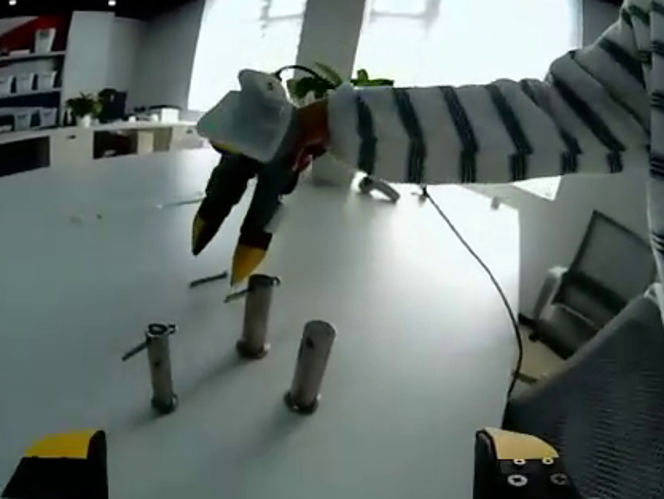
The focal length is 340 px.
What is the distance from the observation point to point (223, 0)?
321.9cm

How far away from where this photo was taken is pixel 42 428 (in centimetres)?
12.7

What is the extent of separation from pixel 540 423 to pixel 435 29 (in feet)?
9.27

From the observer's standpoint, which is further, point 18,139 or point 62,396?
point 18,139

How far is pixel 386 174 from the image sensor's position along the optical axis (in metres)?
0.31

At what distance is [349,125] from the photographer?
298mm

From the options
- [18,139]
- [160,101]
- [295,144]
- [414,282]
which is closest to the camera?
[295,144]

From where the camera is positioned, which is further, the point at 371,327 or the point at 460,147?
the point at 371,327

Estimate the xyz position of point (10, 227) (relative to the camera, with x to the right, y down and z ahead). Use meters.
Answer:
(-0.495, -0.055, 0.348)

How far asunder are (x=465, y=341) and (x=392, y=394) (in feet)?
0.46

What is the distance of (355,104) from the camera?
11.53 inches

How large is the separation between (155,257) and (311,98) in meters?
0.76

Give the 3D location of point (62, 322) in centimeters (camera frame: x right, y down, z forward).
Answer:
(-22.9, 5.7, 21.7)

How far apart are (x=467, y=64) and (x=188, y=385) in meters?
2.72

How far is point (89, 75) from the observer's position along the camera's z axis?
3.57 m

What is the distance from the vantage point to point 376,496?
0.519 feet

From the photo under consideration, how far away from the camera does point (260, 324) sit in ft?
0.79
